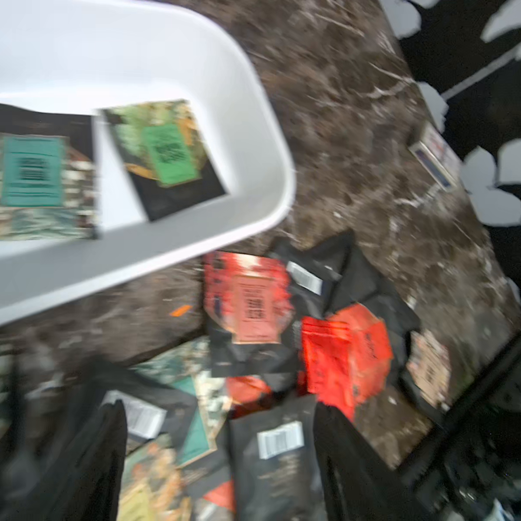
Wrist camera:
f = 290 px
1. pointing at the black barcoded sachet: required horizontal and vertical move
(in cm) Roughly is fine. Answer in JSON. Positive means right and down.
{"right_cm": 3, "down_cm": 13}
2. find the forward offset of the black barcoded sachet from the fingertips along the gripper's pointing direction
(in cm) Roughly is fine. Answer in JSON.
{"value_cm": 7}
